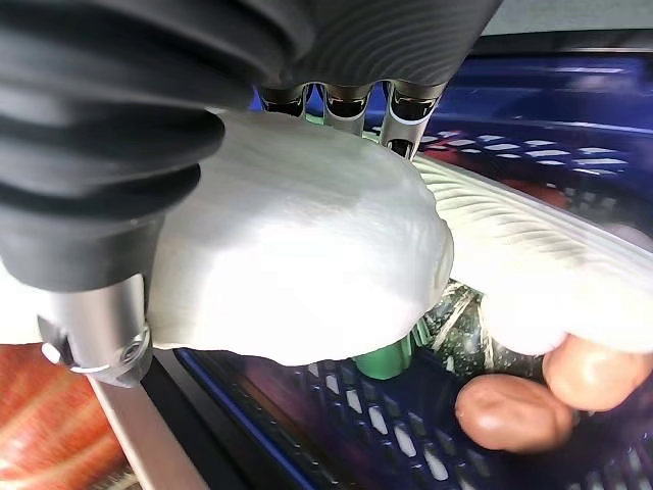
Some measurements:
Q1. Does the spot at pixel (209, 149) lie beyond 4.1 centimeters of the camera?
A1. Yes.

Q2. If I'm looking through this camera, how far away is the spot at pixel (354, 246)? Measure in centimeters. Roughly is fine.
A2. 9 centimeters.

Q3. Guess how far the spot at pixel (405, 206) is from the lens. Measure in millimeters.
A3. 101 millimeters.

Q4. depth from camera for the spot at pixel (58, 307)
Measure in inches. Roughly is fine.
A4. 2 inches.

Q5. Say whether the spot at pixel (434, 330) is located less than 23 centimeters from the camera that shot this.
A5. No.

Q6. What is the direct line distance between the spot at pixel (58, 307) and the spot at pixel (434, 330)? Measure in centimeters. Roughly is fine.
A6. 40 centimeters.

